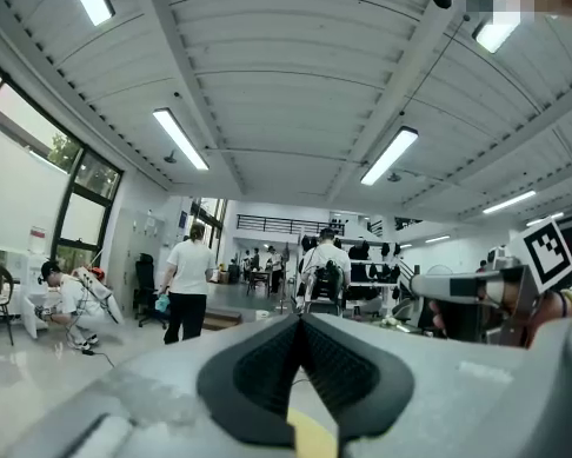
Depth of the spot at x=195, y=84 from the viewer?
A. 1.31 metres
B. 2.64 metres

A

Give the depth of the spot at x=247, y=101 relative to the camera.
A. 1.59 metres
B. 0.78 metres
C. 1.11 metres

A

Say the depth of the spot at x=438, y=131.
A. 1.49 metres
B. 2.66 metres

A

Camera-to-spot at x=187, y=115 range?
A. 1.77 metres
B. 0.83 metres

A

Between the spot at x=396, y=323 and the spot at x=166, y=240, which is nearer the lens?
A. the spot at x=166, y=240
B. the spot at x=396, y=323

B

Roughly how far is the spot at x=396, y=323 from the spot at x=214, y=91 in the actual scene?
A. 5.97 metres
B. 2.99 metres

B

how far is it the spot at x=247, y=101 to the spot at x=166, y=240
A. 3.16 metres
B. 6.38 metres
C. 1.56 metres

A

